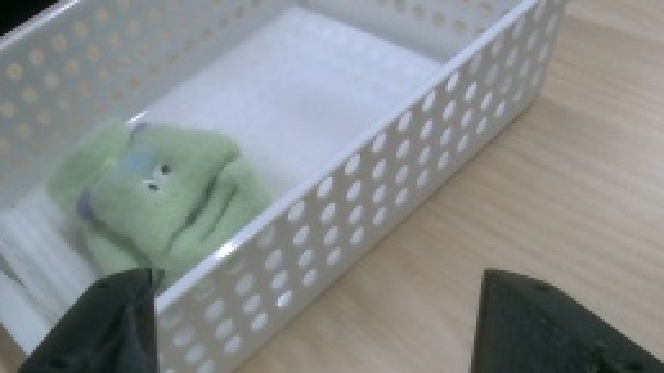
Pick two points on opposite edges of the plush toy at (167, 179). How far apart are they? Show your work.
Actual span: about 8.7 cm
Opposite edges: (85, 243), (224, 136)
Apparent span = sqrt((224 - 85)^2 + (243 - 136)^2) = 175 px
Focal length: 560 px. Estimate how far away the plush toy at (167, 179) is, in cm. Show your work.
Depth = focal length * actual span / apparent span = 560 * 8.7 / 175 = 27.8 cm
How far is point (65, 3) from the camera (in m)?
0.32
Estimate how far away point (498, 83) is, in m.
0.25
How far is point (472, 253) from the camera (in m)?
0.26
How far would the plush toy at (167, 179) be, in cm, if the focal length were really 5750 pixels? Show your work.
Depth = focal length * actual span / apparent span = 5750 * 8.7 / 175 = 285.9 cm
